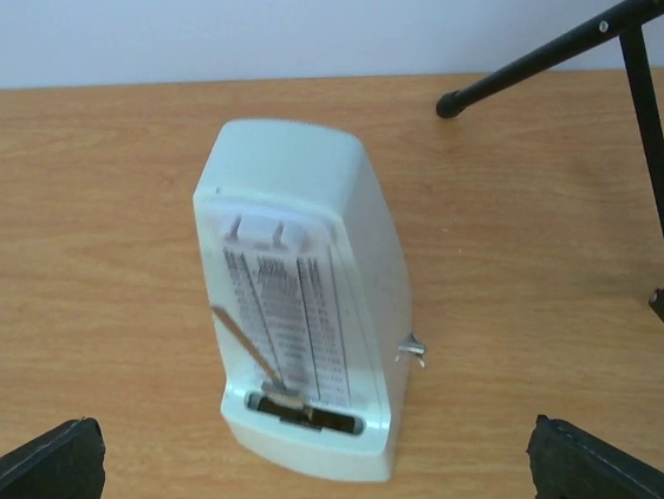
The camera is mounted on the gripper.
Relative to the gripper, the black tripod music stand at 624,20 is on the right.
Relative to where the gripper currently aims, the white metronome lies 0 cm to the left and 2 cm up.
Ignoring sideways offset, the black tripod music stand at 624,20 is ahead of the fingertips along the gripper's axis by 17 cm.
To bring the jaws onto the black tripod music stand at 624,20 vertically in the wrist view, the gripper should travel 9 cm up.
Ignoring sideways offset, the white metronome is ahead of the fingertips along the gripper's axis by 4 cm.
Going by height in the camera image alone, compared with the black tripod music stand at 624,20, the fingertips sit lower.
